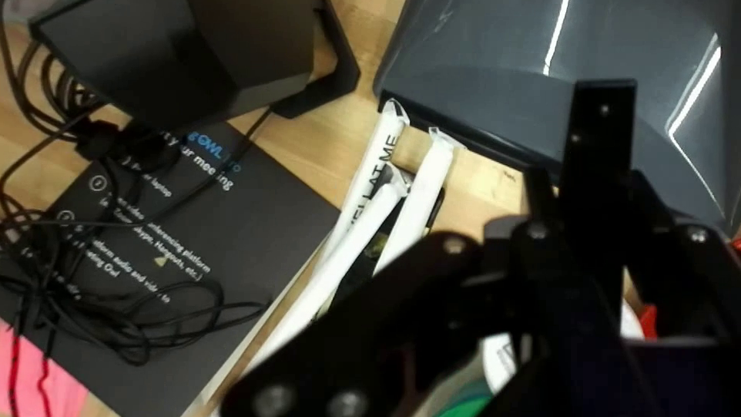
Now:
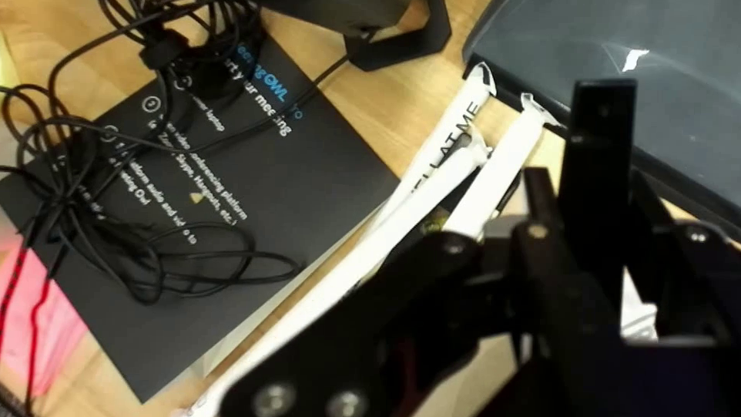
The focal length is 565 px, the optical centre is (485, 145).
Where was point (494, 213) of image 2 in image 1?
[425, 230]
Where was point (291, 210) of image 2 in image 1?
[248, 255]
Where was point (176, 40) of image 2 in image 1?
[106, 130]
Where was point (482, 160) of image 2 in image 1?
[404, 190]
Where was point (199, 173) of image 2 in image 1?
[158, 239]
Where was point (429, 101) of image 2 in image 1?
[352, 137]
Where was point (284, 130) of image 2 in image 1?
[227, 185]
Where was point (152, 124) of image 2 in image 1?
[103, 202]
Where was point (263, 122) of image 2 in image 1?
[207, 182]
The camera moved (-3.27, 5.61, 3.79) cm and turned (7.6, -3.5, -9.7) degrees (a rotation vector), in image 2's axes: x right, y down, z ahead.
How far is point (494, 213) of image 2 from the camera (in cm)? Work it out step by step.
Match in image 1: (425, 230)
Lens distortion: small
With the camera's turn undone = (425, 230) rotated by (-7.6, 3.5, 9.7) degrees = (438, 299)
Parallax in y = 299 - 213 = 86 px
Pixels from centre = 299 - 145 = 154 px
Depth = (focal length * move down - pixels from centre * move ahead) / parallax = (565 * 5.61 - 154 * 3.79) / 86 = (3169.65 - 583.66) / 86 = 2585.99 / 86 = 30.1 cm
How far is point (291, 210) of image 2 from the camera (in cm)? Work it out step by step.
Match in image 1: (248, 255)
Lens distortion: small
With the camera's turn undone = (248, 255) rotated by (-7.6, 3.5, 9.7) degrees = (260, 292)
Parallax in y = 292 - 210 = 82 px
Pixels from centre = 292 - 145 = 147 px
Depth = (focal length * move down - pixels from centre * move ahead) / parallax = (565 * 5.61 - 147 * 3.79) / 82 = (3169.65 - 557.13) / 82 = 2612.52 / 82 = 31.9 cm
